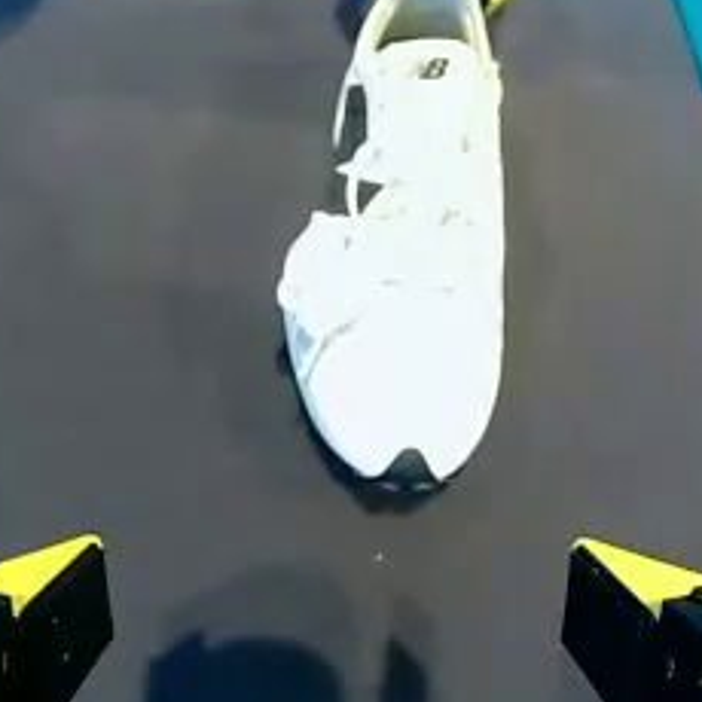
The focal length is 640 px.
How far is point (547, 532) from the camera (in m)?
0.302
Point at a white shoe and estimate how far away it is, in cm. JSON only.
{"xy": [389, 291], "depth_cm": 27.4}
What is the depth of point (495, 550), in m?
0.297
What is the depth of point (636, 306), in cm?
36.3
